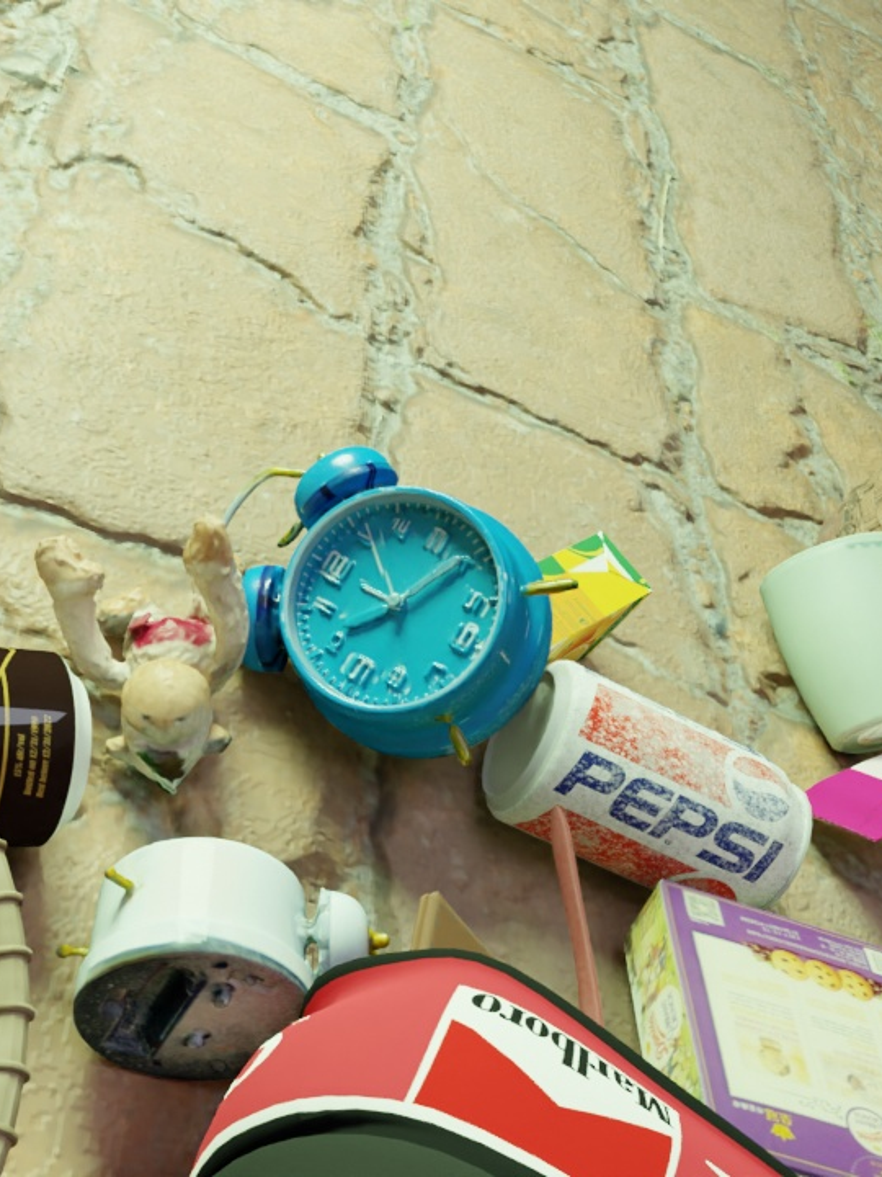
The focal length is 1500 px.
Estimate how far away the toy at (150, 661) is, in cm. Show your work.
Opposite edges: (194, 523), (194, 767)
Real size: about 9.9 cm
Apparent size = 767 - 523 = 244 px
Depth = focal length * real size / apparent size = 1500 * 9.9 / 244 = 60.9 cm
